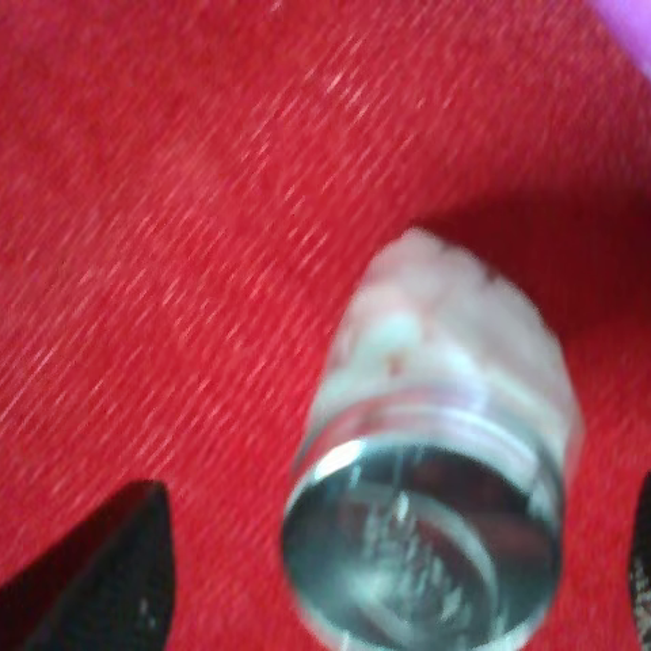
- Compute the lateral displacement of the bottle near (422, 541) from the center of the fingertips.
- Roughly 0.1 cm to the right for the bottle near (422, 541).
